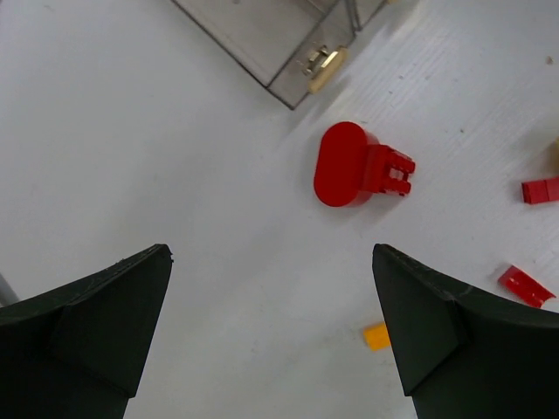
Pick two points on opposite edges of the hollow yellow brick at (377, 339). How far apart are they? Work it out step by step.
Actual size ≈ 1.9 cm
Endpoints: (373, 326), (380, 349)
Apparent size = √((380 - 373)² + (349 - 326)²) = 24 px
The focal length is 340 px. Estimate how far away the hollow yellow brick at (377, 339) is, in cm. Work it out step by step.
Depth = focal length × actual size / apparent size = 340 × 1.9 / 24 = 26.9 cm
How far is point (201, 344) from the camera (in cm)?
34.0
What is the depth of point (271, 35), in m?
0.300
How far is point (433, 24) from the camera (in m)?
0.259
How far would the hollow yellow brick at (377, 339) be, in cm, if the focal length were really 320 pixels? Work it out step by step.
Depth = focal length × actual size / apparent size = 320 × 1.9 / 24 = 25.3 cm
